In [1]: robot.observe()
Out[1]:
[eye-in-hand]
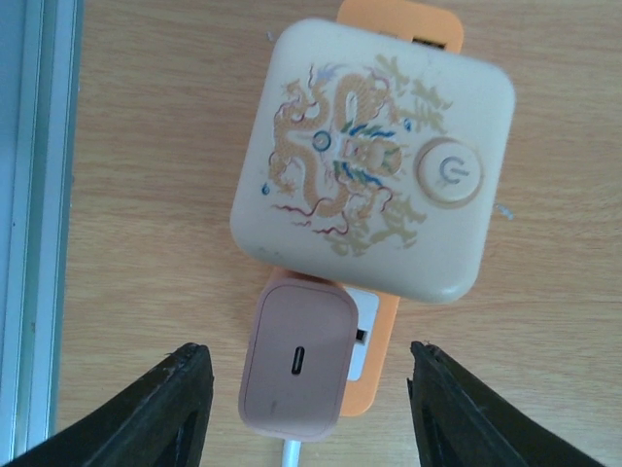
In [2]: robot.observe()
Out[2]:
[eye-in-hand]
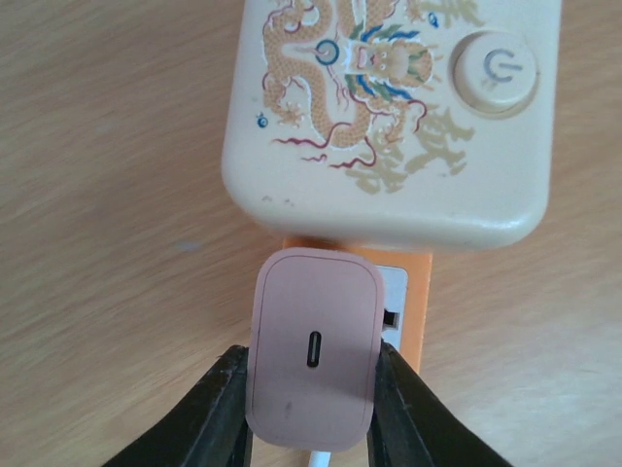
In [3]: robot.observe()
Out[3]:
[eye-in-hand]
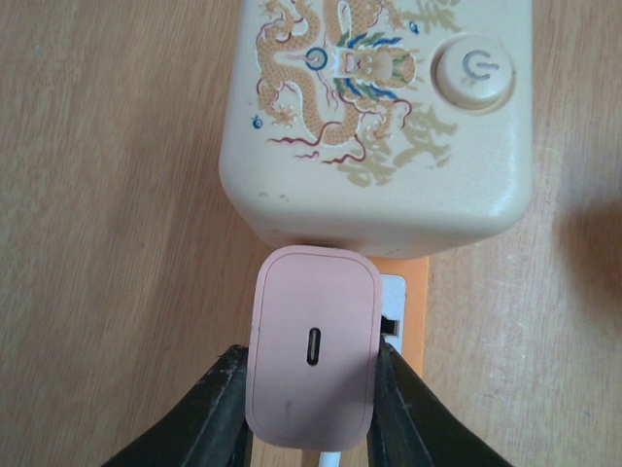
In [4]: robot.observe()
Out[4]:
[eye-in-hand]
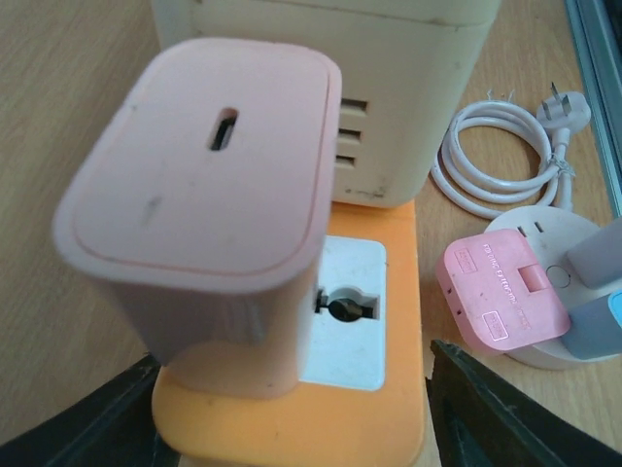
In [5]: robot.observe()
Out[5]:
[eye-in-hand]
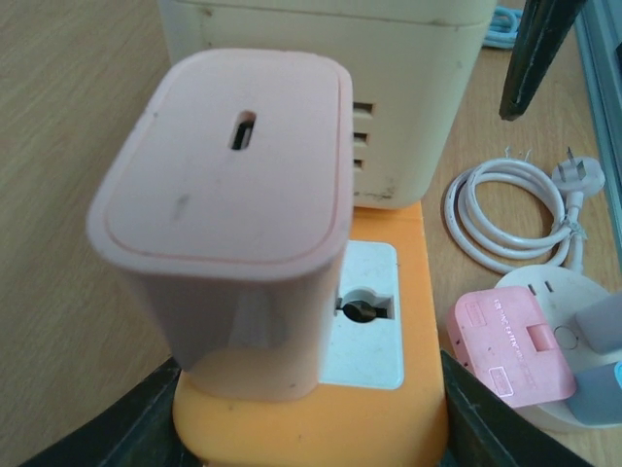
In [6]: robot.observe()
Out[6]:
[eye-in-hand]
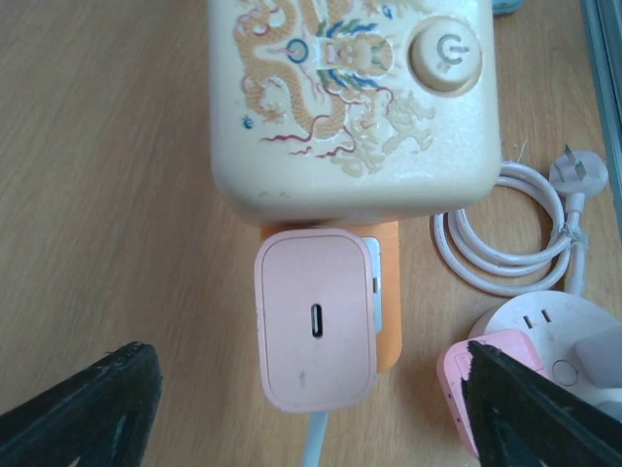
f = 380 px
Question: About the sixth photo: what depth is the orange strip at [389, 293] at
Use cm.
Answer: Roughly 13.1 cm.

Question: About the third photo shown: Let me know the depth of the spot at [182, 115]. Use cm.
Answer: Roughly 16.3 cm.

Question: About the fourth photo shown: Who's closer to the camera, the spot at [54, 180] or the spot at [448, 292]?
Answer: The spot at [448, 292] is closer.

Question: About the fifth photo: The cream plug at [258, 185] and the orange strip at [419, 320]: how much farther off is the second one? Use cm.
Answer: Close to 3.1 cm.

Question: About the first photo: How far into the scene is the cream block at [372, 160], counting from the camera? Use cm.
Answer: Roughly 8.2 cm.

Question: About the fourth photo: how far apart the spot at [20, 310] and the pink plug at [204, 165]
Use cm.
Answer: Just about 26.8 cm.

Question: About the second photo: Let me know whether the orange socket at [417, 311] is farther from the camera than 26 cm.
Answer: no

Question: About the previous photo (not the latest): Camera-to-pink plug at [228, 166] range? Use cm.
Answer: Somewhere near 4.7 cm.

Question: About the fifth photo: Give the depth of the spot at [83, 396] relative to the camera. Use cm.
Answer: Looks like 22.9 cm.

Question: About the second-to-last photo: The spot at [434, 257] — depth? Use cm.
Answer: Maybe 29.0 cm.

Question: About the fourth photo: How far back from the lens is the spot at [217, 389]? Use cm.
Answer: I'd estimate 6.6 cm.

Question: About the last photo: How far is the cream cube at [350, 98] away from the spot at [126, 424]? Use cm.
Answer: Straight line: 8.4 cm.

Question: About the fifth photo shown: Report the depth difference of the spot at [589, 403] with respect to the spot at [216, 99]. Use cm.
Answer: Approximately 14.1 cm.

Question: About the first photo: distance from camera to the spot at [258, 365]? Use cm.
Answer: About 10.0 cm.

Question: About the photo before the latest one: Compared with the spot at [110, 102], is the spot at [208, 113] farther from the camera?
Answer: no

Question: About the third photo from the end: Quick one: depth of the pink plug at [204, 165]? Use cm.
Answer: Estimated at 4.6 cm.

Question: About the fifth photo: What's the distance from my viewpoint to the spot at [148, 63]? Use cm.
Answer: It's 39.4 cm away.

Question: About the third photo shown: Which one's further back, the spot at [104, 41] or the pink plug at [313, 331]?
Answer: The spot at [104, 41] is deeper.

